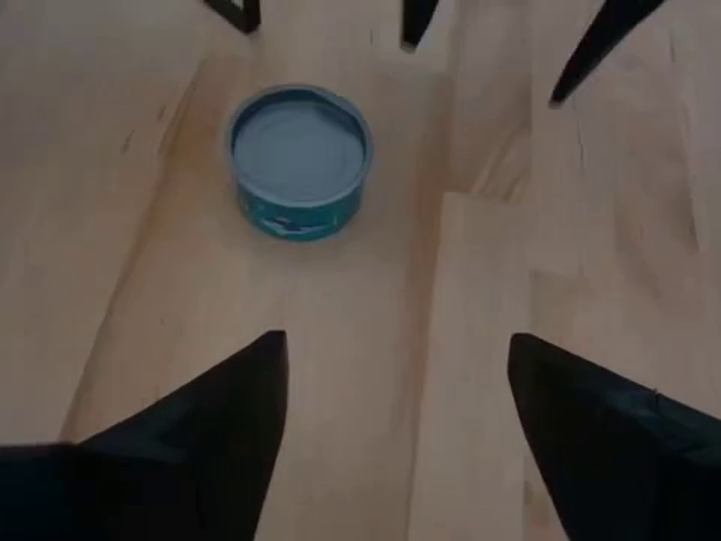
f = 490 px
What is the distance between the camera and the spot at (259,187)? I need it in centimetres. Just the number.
20.4
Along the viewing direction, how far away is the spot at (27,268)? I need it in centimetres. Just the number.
20.8
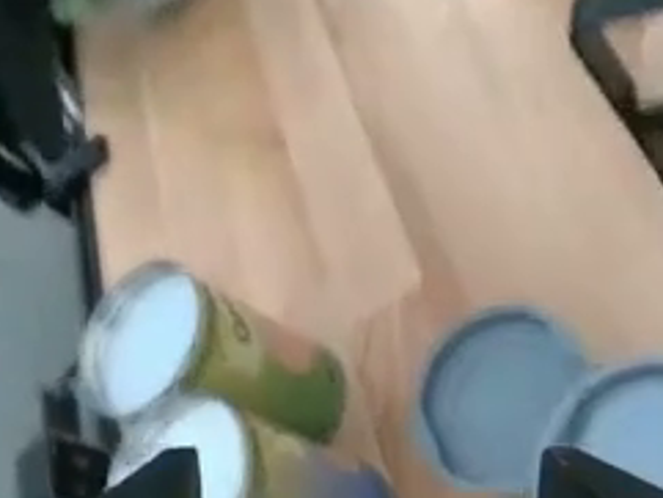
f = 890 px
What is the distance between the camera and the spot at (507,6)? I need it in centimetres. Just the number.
45.2
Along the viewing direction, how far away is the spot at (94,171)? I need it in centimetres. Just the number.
61.7
